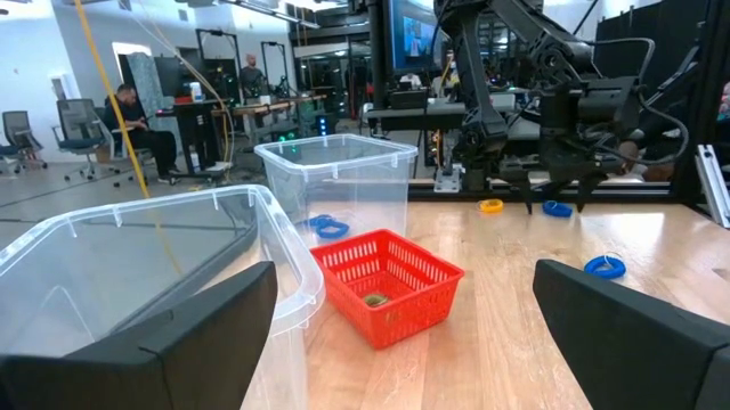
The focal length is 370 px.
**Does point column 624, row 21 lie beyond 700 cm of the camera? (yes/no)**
No

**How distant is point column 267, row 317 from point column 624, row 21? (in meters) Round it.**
4.43 m

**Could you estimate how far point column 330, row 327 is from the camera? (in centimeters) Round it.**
38 cm

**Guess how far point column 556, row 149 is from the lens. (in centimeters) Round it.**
56 cm

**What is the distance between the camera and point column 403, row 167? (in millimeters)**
498 mm

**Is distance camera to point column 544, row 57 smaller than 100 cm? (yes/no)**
Yes

